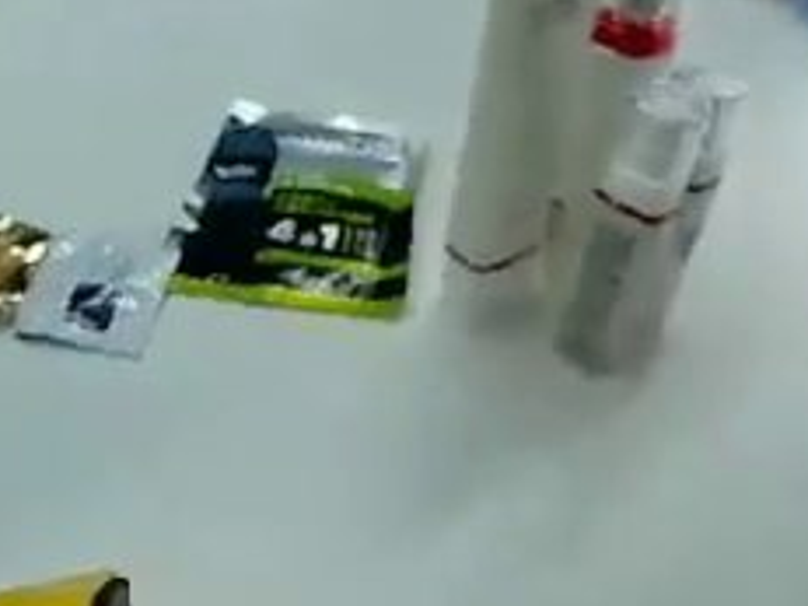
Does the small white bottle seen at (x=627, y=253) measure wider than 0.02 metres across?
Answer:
Yes
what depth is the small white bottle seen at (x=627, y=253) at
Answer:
26.8 centimetres
